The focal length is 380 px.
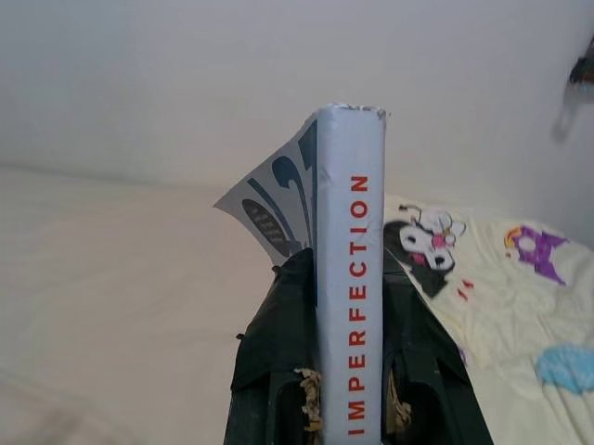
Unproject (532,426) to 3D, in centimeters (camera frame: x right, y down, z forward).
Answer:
(24.2, 21.7, 39.1)

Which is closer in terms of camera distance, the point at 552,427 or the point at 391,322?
the point at 391,322

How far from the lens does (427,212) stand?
30.39 inches

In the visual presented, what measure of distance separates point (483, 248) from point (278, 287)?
2.377ft

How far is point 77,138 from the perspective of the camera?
36.39 inches

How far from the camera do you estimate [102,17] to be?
79.5cm

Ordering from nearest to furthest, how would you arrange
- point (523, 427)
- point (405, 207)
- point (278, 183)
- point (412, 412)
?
point (412, 412)
point (278, 183)
point (523, 427)
point (405, 207)

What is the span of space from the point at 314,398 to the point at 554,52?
3.294ft

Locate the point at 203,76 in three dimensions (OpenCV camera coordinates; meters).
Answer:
(-0.202, -0.303, 0.821)

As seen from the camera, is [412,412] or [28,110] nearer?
[412,412]

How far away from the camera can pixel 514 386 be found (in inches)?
17.27

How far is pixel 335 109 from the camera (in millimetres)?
71

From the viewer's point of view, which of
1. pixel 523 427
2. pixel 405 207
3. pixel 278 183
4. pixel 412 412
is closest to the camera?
pixel 412 412

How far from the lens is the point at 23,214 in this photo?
2.627ft

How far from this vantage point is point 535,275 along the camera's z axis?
66.4 centimetres

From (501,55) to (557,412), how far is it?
2.319ft

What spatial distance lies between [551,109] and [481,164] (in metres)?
0.181

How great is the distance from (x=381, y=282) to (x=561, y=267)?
0.766 metres

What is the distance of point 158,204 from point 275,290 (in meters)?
0.844

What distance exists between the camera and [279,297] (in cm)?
7.4

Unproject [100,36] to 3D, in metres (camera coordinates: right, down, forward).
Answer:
(-0.419, -0.384, 0.809)

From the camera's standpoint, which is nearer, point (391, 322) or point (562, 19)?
point (391, 322)

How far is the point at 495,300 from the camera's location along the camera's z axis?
2.009 feet
